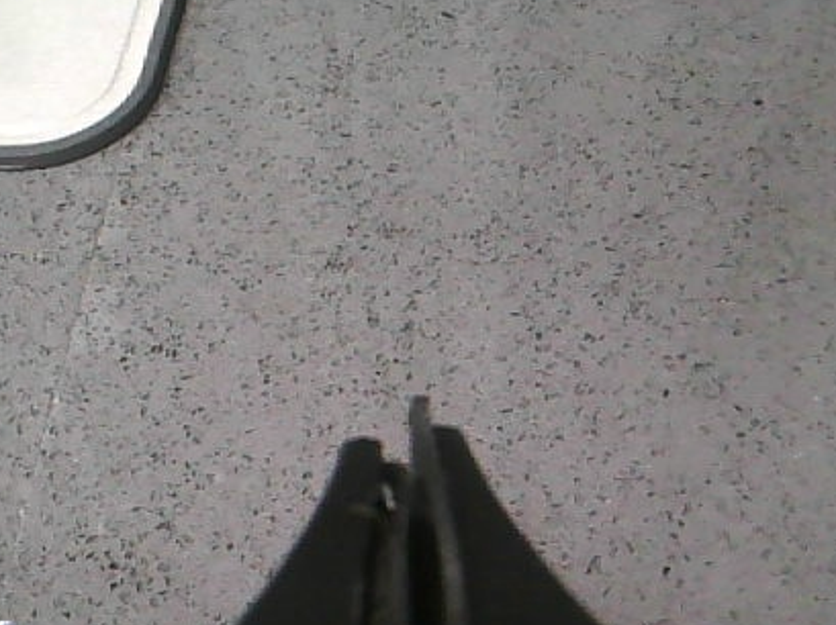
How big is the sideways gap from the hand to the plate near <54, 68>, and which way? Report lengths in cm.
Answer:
left by 13.6 centimeters
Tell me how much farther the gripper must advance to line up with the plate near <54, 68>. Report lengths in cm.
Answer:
29.7 centimeters
